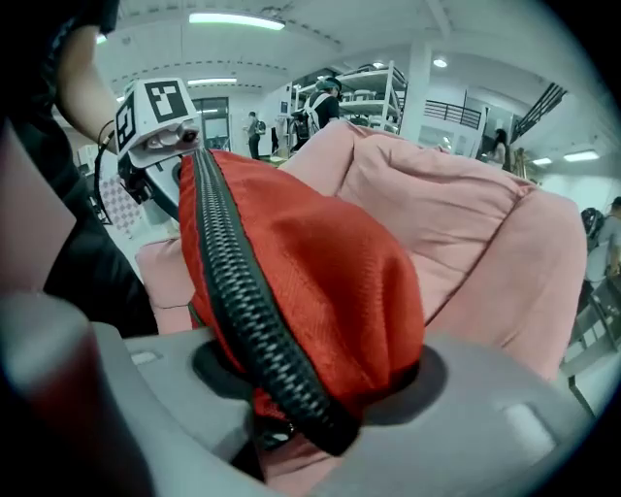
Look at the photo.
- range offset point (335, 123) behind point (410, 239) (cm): 12
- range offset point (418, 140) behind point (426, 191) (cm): 137
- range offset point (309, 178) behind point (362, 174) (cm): 6
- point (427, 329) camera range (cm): 19
